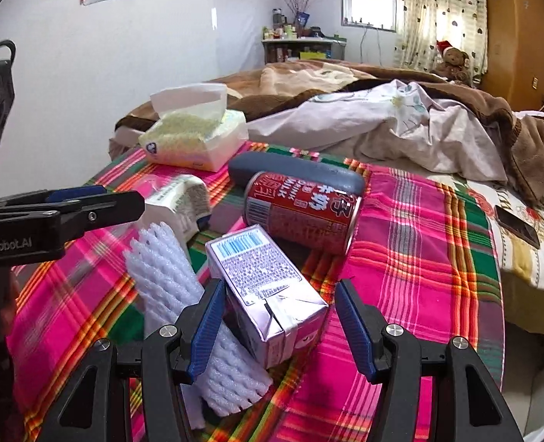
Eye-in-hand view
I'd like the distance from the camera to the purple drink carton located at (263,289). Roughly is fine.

Around 11 cm.

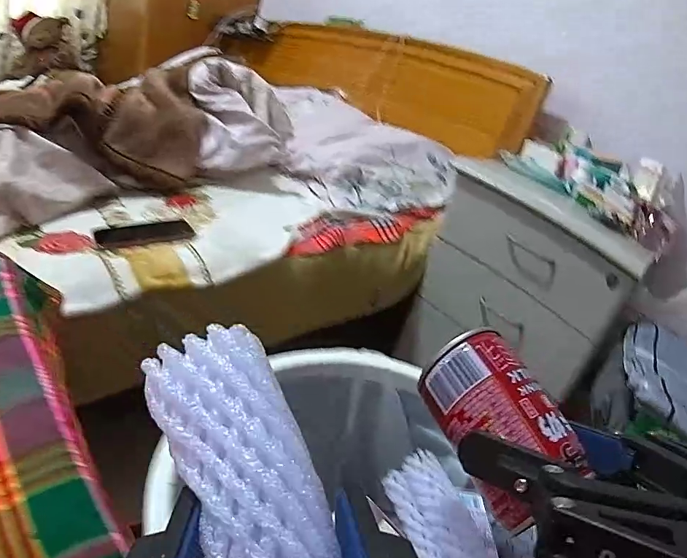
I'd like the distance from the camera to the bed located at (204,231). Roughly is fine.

Around 71 cm.

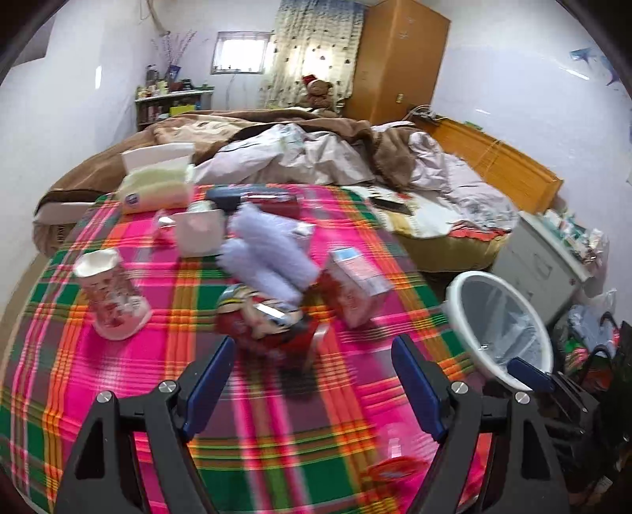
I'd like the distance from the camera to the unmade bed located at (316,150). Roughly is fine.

Around 75 cm.

